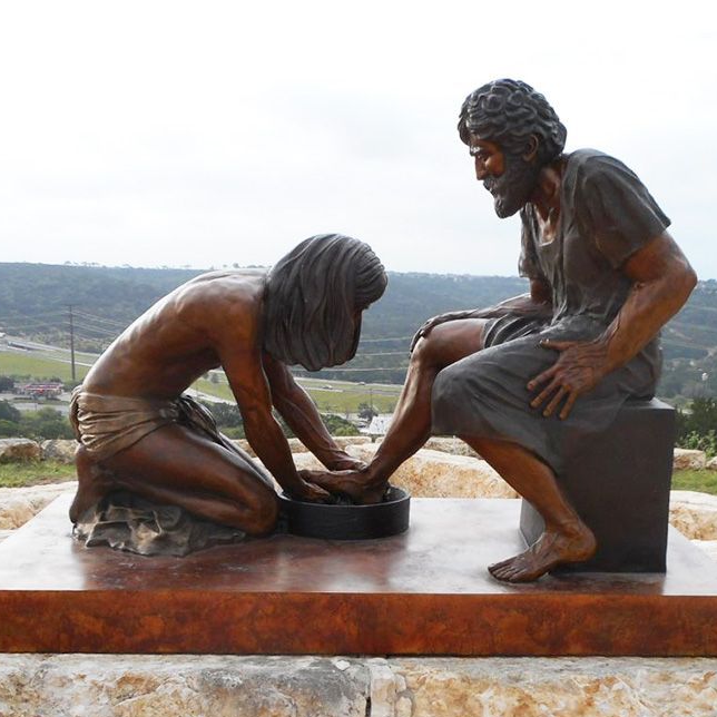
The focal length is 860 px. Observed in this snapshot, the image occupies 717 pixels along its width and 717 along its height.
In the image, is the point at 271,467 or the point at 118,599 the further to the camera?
the point at 271,467

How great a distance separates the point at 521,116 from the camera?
292 cm

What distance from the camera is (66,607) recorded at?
9.16ft

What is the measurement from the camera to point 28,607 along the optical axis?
279 centimetres

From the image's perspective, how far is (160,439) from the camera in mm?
3273

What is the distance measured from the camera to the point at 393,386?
7626 millimetres

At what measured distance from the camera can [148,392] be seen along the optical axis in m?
3.34

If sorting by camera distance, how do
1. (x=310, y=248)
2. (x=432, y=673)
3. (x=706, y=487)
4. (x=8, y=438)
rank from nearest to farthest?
(x=432, y=673), (x=310, y=248), (x=706, y=487), (x=8, y=438)

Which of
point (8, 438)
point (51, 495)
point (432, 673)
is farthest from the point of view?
point (8, 438)

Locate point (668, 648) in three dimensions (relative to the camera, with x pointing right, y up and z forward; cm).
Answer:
(101, -95, 283)

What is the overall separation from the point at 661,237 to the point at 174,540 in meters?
2.04

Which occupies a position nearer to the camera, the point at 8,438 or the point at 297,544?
the point at 297,544

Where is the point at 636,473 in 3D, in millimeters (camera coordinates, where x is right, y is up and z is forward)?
(966, -400, 2997)

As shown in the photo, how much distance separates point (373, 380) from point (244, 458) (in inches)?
199

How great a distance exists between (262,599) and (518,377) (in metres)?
1.13

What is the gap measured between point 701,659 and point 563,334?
115cm

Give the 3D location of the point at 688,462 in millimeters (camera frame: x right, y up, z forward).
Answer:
(3320, -1046, 8668)

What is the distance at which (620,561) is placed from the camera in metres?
3.06

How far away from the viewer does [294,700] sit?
2658 mm

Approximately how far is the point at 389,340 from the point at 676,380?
26.8ft

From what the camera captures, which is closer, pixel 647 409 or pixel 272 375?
pixel 647 409

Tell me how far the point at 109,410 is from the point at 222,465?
48 cm

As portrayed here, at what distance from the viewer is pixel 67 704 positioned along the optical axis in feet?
8.72
